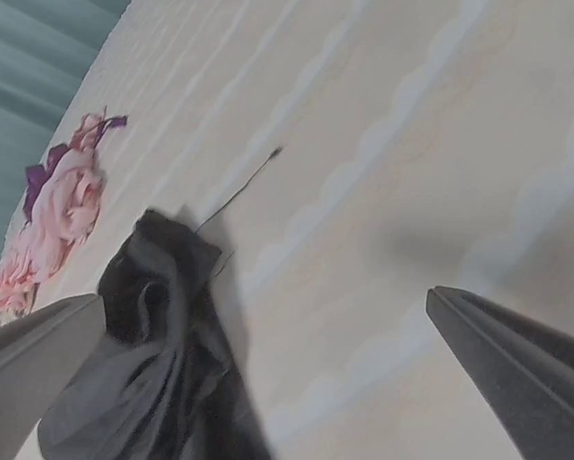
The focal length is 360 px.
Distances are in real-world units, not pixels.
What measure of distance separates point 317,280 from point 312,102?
0.10m

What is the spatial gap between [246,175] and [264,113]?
0.148 ft

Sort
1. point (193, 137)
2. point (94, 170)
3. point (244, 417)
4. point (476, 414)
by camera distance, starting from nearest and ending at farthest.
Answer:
point (476, 414) → point (244, 417) → point (193, 137) → point (94, 170)

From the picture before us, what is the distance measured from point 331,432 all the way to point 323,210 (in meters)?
0.10

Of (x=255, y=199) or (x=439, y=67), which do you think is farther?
(x=255, y=199)

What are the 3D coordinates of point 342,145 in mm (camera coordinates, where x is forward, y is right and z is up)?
(181, 29, 42)

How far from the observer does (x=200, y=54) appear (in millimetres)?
345

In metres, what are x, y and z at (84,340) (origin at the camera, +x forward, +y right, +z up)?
(0.090, -0.053, -0.033)

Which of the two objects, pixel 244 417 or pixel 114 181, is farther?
pixel 114 181

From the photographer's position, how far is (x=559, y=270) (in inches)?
4.02

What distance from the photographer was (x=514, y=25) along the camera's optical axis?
0.393ft

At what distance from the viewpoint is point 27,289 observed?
603 mm

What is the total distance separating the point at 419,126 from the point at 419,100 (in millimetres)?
13

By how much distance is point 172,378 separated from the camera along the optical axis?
0.620 ft

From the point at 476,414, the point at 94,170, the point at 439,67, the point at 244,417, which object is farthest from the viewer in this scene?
the point at 94,170

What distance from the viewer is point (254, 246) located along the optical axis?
0.21 metres

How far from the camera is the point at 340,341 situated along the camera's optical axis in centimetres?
15.8

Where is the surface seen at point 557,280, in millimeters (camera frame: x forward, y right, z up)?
(102, 85, -21)

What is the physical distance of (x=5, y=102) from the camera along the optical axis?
1345mm

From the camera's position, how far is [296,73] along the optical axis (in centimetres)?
22.1

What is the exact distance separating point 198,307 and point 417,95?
0.17m

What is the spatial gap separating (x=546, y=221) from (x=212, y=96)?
0.27 m
